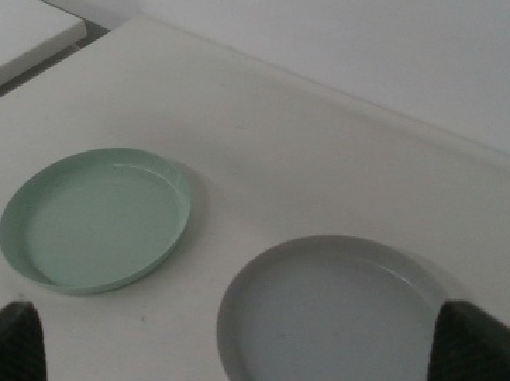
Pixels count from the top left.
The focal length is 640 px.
Prompt: How far forward is the grey bowl located at (338,329), measured from the fingertips along where the gripper points?
(A) 12.0 centimeters (B) 34.0 centimeters (C) 17.0 centimeters (D) 24.1 centimeters
Response: (B)

Prompt: Quick one: lateral offset from the jaws to the grey bowl located at (338,329)?
(A) left: 10.0 centimeters (B) right: 10.0 centimeters
Response: (B)

